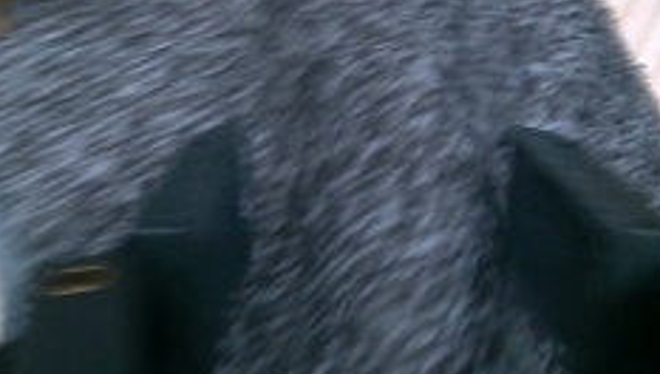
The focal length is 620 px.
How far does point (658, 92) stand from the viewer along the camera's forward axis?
6.12 inches

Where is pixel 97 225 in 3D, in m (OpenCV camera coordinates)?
(-0.037, 0.006, 0.098)

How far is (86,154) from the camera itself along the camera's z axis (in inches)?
4.13

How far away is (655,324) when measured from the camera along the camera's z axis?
0.074m

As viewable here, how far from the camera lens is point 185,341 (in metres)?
0.076

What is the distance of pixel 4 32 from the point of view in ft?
0.390

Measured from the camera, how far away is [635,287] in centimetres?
7.3

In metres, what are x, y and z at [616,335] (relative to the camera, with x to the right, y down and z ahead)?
(0.034, 0.018, 0.075)

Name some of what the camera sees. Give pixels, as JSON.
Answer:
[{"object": "cloth", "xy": [361, 89]}]

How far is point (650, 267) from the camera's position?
7.2cm

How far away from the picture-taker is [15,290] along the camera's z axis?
0.093 m
